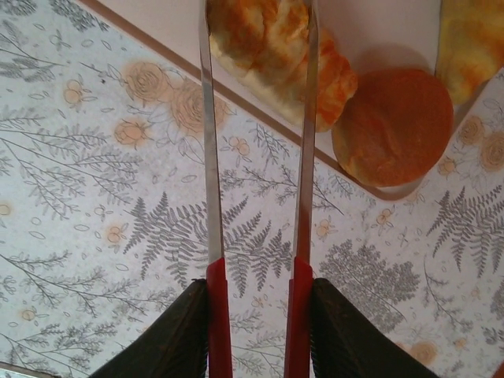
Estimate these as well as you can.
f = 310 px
<question>Ranking the objects by how close they appear to the image's bottom edge, closest first, does the round roll @ column 394, row 126 rank above the fake bread @ column 260, row 39?</question>
<answer>Yes.</answer>
<question>Is the x-value of the fake bread @ column 260, row 39 larger than that of the round roll @ column 394, row 126 in the image?</question>
<answer>No.</answer>
<question>Swinging the camera left or right: which one points it more away from the round roll @ column 394, row 126?</question>
<answer>Left.</answer>
